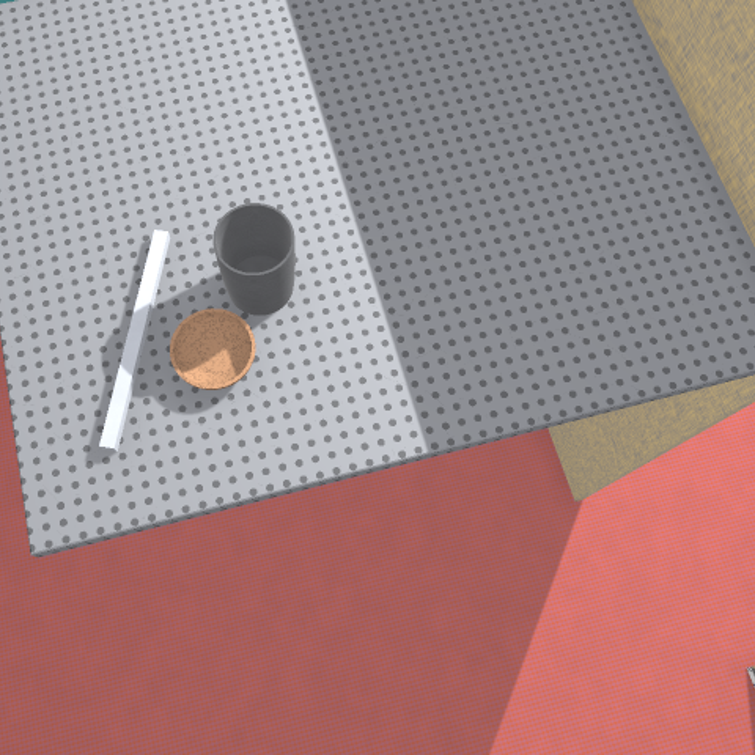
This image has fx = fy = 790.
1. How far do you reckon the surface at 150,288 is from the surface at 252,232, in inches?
5.9
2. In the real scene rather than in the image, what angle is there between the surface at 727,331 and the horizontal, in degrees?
0
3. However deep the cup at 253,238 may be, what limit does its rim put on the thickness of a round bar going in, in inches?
3.5
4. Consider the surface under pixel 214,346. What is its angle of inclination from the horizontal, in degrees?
0
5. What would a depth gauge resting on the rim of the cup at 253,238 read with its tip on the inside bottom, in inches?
4.6
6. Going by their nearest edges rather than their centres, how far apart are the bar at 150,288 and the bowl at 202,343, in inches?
1.6
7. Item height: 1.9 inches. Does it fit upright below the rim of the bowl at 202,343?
no
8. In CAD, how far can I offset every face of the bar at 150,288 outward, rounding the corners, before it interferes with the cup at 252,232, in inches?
3.4
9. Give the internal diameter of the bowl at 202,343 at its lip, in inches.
3.8
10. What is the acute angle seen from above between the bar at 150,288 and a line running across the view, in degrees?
82
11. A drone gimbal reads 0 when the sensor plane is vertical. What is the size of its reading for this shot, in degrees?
70
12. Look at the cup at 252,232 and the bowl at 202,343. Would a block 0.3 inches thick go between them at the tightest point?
yes
